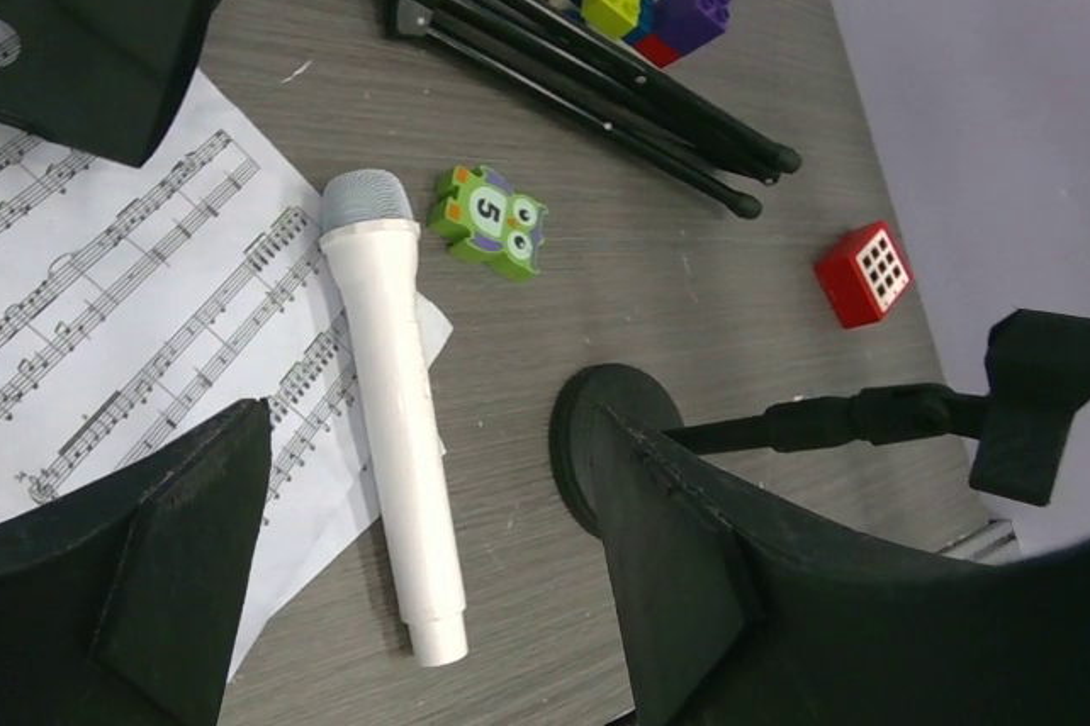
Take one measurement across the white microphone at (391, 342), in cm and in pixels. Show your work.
Real size ≈ 22.8 cm
Edge pixels: (355, 172), (460, 656)
Apparent size = √((460 - 355)² + (656 - 172)²) = 495 px
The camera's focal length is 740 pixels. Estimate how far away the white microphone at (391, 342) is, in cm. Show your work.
Depth = focal length × real size / apparent size = 740 × 22.8 / 495 = 34.1 cm
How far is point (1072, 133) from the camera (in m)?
0.669
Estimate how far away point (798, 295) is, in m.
0.619
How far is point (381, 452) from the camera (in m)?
0.341
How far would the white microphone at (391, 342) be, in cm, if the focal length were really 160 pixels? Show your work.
Depth = focal length × real size / apparent size = 160 × 22.8 / 495 = 7.4 cm
